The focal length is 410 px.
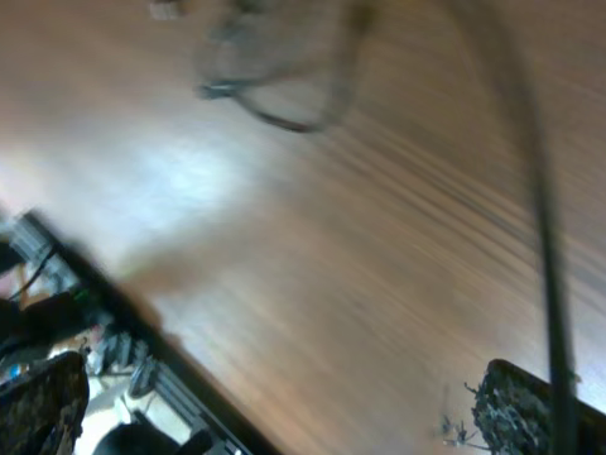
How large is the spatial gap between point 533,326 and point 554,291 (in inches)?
1.09

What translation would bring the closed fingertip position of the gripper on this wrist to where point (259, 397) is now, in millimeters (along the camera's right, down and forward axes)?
(-43, 145, 336)

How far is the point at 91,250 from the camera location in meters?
0.552

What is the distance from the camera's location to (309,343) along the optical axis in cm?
37.1

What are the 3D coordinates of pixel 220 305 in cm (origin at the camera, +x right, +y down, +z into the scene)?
(-8.7, 8.1, 42.7)

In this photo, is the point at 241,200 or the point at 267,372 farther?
the point at 267,372

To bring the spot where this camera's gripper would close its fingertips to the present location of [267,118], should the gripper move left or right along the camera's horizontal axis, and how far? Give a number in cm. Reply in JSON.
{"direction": "left", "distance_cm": 2.6}

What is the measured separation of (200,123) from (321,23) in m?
0.147

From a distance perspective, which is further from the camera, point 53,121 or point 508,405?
point 53,121

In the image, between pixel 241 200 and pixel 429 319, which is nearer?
pixel 429 319

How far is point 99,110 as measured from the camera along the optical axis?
458mm

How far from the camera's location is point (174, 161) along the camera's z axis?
408 mm

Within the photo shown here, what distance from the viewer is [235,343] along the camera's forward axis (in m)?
0.429

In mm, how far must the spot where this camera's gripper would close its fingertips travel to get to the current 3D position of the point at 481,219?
207

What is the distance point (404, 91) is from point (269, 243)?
0.171 m

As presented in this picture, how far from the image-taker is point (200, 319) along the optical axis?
0.453 meters

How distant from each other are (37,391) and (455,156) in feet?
0.812

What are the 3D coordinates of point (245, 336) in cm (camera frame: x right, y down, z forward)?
(-5.9, 11.2, 41.7)

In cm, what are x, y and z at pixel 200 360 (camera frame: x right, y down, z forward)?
(-12.1, 15.6, 47.5)

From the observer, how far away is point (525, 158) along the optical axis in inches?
9.43

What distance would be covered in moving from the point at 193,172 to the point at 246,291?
0.127m

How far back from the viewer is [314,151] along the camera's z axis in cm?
31.5

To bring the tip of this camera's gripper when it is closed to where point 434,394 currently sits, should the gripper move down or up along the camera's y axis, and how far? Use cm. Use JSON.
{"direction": "down", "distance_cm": 9.2}

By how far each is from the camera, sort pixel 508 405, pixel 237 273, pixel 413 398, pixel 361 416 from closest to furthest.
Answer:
pixel 508 405 < pixel 413 398 < pixel 361 416 < pixel 237 273

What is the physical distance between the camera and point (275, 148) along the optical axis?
1.101 feet

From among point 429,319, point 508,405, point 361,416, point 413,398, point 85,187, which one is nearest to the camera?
point 508,405

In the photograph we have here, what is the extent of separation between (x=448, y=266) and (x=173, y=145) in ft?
0.920
